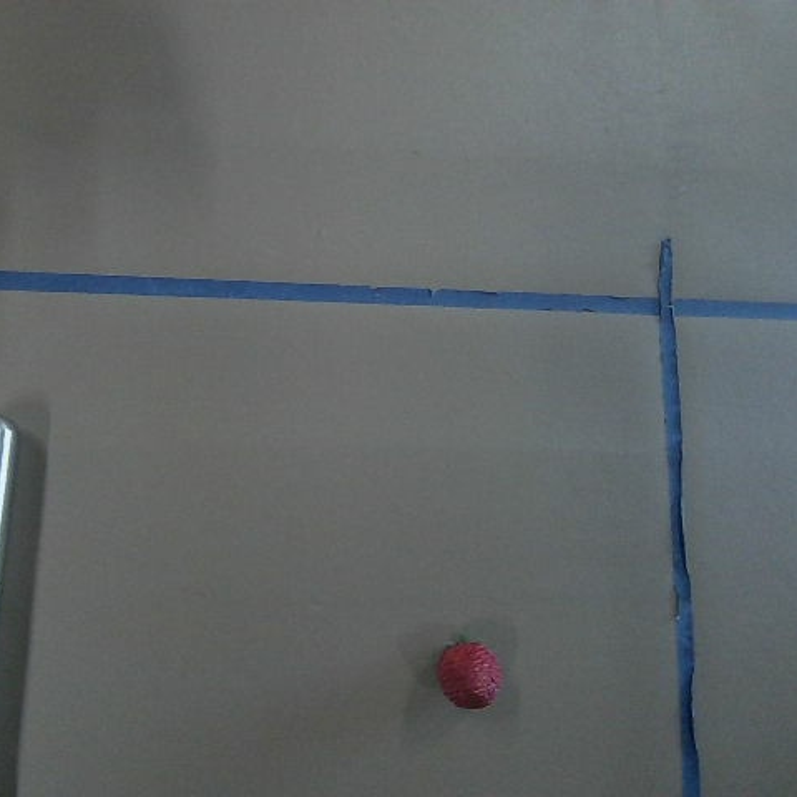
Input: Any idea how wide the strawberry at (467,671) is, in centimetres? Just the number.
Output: 3.0
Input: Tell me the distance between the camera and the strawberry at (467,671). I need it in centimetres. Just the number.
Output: 36.0
